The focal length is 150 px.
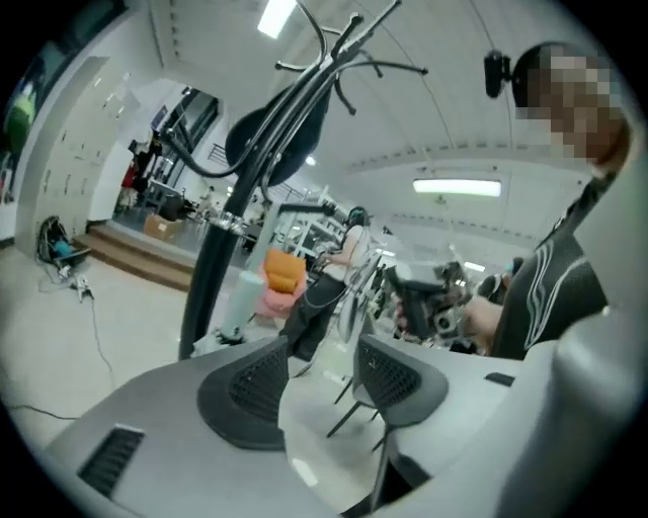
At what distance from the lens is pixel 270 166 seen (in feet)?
0.717

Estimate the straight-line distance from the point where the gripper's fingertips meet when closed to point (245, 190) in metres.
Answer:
0.234

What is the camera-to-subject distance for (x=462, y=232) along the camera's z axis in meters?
2.738

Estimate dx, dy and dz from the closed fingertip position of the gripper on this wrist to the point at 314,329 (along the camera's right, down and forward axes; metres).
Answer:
(-0.092, 0.618, 1.304)

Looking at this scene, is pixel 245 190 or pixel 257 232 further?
pixel 257 232

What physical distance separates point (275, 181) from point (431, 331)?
37.3 cm

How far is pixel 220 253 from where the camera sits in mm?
215

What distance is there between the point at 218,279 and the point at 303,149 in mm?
305

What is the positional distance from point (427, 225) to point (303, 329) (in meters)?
3.787

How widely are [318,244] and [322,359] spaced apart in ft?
5.904

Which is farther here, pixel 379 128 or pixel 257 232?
pixel 257 232

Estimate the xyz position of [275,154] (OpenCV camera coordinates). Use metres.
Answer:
(-0.077, -0.175, 0.216)

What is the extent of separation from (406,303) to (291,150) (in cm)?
36.7

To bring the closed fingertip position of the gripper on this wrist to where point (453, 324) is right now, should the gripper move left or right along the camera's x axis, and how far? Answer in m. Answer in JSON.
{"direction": "right", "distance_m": 0.183}

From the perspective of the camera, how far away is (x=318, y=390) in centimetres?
111.5

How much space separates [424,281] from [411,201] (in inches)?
148.60

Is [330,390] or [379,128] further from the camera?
[379,128]

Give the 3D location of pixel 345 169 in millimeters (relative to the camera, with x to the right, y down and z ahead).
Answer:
(499, -2004, 3052)

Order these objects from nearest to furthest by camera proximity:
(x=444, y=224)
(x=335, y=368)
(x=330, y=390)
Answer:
(x=330, y=390), (x=335, y=368), (x=444, y=224)

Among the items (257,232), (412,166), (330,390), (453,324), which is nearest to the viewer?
(453,324)

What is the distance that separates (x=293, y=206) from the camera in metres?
0.216

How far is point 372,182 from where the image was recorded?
3.186 m

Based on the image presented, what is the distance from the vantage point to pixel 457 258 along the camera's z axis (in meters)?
0.198

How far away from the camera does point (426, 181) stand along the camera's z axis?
5.999 ft

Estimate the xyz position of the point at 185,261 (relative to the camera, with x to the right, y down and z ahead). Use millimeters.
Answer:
(-2008, 14, 1804)

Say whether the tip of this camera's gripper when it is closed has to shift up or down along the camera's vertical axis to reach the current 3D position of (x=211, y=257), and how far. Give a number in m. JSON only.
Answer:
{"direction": "up", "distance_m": 0.058}

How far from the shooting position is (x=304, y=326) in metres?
1.377
